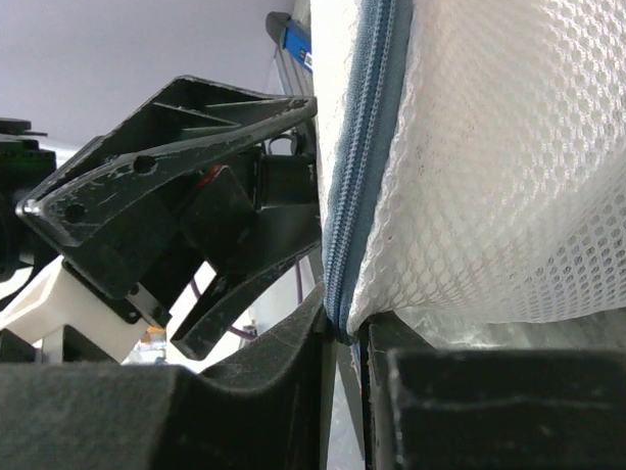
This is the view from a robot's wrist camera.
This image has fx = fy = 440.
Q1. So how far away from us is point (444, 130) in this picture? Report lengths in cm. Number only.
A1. 8.8

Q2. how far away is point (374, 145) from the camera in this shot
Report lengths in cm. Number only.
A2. 8.2

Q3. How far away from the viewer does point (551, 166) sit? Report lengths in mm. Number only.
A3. 97

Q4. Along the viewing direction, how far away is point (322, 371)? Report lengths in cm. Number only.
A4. 8.9

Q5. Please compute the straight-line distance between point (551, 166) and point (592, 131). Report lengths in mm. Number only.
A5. 12

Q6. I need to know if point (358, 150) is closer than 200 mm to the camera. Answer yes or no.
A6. Yes

